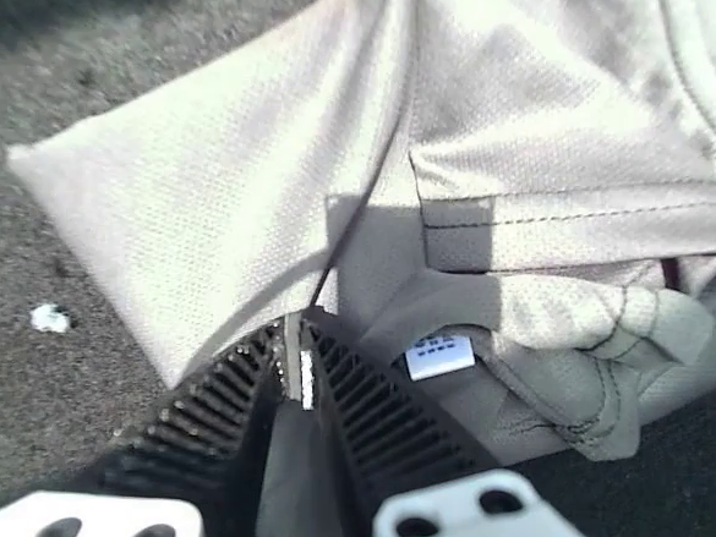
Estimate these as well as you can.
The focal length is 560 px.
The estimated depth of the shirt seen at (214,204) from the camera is 4.9in.
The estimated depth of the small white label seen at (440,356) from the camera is 5.4in.
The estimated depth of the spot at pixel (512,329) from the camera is 5.2in.
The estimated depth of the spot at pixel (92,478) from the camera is 3.2in.
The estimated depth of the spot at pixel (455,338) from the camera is 5.3in.
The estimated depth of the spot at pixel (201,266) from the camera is 5.0in.
